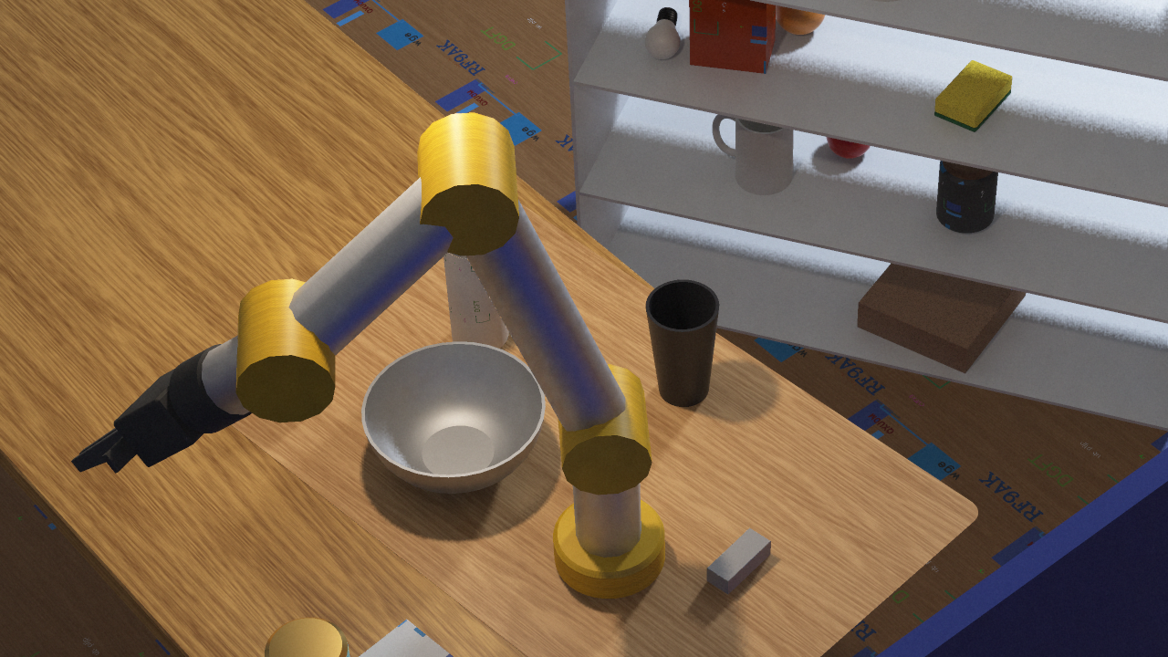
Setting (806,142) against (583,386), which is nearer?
(583,386)

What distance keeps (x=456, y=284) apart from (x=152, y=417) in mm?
445

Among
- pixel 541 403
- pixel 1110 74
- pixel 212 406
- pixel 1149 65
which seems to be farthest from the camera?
pixel 1110 74

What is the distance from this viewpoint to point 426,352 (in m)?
2.463

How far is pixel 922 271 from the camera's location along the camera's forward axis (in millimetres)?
3671

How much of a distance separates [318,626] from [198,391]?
0.228 meters

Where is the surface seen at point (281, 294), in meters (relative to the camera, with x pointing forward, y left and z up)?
(2.032, 0.225, 0.025)

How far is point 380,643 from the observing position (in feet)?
7.253

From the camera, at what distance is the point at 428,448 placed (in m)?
2.455

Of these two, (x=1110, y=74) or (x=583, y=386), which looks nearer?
(x=583, y=386)

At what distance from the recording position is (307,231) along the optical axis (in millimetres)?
2666

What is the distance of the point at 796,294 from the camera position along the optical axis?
3717mm

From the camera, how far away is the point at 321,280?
2.020 metres

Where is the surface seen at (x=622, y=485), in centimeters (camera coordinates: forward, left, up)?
(223.6, -3.2, -12.9)

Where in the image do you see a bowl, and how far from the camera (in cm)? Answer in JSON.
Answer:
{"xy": [453, 416], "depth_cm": 247.8}

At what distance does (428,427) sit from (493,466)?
0.132 meters

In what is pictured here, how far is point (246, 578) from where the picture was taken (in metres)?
2.363

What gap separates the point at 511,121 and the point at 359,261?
1.998 meters
